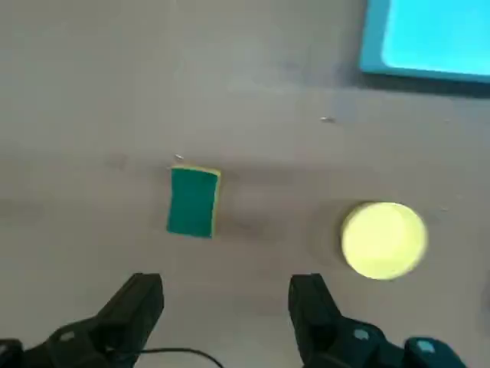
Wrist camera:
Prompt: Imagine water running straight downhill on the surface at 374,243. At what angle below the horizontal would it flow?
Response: Around 8 degrees

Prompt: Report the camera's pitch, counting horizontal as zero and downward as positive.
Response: Around 78 degrees

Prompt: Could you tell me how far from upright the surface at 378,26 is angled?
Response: Around 3 degrees

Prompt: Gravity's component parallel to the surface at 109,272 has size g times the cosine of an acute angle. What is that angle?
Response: Around 90 degrees

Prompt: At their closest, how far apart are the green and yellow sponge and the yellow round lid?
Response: Around 18.7 cm

